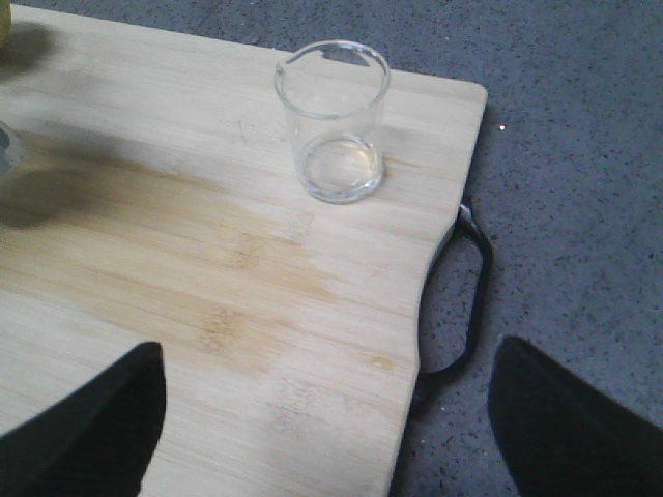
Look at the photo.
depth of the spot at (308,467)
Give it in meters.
0.180
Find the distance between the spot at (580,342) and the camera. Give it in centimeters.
22.1
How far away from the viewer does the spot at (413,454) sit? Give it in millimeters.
198
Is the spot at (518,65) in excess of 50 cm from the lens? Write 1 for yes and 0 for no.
0
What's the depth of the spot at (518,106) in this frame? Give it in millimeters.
309
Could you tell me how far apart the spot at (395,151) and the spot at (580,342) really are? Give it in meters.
0.126
